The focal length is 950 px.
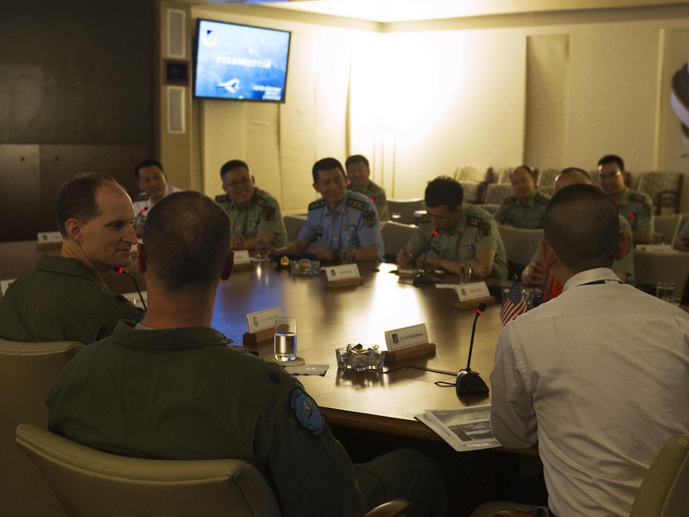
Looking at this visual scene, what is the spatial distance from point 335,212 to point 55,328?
364 cm

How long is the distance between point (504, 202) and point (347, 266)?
341 centimetres

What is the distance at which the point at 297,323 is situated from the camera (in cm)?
382

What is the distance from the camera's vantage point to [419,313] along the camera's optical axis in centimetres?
407

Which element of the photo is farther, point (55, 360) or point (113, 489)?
point (55, 360)

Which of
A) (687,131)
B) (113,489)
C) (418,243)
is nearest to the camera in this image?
(113,489)

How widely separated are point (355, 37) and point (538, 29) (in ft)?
8.56

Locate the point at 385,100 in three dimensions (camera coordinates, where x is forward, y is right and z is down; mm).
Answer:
(14316, 605, -2362)

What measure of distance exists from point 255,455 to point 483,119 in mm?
12153

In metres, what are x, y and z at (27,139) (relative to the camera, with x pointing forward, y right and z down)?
(9.32, -3.13, -1.17)

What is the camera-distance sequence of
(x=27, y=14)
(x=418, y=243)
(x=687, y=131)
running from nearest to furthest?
(x=418, y=243) < (x=27, y=14) < (x=687, y=131)

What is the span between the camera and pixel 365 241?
6.16 m

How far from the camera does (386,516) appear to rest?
2105mm

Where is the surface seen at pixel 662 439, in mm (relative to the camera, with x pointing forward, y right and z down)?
(2088, 687, 392)

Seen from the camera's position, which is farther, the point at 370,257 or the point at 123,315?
the point at 370,257

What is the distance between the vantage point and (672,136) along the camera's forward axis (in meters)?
12.1

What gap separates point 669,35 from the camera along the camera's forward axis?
12.0 m

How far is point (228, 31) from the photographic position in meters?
11.4

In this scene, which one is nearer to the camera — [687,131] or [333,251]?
[333,251]

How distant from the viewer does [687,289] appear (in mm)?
6152

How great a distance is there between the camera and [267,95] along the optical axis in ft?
39.6

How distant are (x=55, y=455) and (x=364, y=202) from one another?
184 inches

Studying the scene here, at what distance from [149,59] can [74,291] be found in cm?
837
